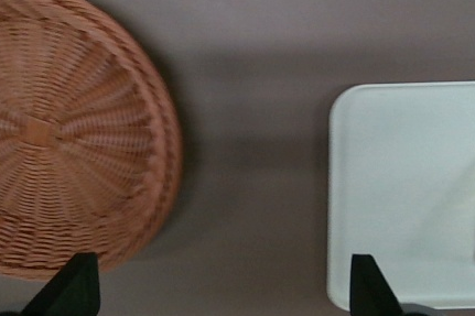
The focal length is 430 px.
Query: Give me the depth of the reddish-brown wicker basket at (38, 129). Measure in m.
Result: Roughly 0.421 metres
Query: Quick check: fingertips to the cream tray at (400, 184), along the approach axis, how far in m?
Result: Roughly 0.277 metres
Query: How far is the cream tray at (400, 184) displaced sideways from the gripper fingers in m?
Result: 0.161 metres to the right
Query: The gripper needs to line up with the reddish-brown wicker basket at (38, 129); what side-to-side move does that take in m?
Result: 0.206 metres to the left
